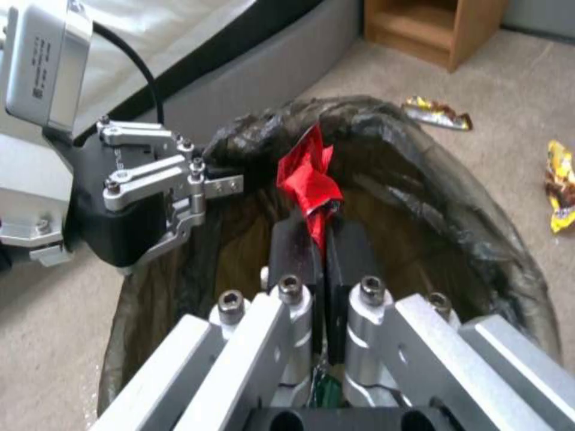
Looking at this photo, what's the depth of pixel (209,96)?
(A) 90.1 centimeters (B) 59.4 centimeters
(A)
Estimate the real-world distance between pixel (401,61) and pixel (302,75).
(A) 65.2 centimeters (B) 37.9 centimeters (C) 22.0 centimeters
(B)
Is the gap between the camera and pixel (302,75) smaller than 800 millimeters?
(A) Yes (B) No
(B)
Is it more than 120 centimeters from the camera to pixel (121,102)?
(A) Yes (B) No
(B)
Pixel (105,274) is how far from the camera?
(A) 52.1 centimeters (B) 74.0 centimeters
(B)
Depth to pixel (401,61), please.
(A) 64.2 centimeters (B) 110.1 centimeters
(B)
